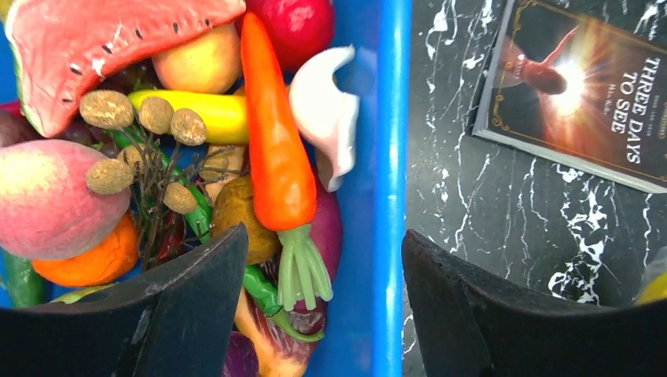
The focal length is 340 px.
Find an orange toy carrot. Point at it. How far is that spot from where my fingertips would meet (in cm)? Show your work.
Where the fingertips would meet: pixel (322, 234), depth ≈ 14.9 cm
Orange toy carrot: pixel (281, 172), depth ≈ 20.6 cm
Forward = object depth − fingertip depth = 20.6 − 14.9 = 5.7 cm
Right of the fingertips ≈ -2.6 cm
Down from the fingertips ≈ -3.0 cm
Straight-line distance = √(forward² + right² + down²) = √(5.7² + (-2.6)² + (-3.0)²) = 6.9 cm
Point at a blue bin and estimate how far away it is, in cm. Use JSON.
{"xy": [359, 349], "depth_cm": 21.3}
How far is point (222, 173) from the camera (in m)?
0.26
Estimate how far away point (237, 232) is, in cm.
13.2
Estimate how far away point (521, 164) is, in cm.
33.2
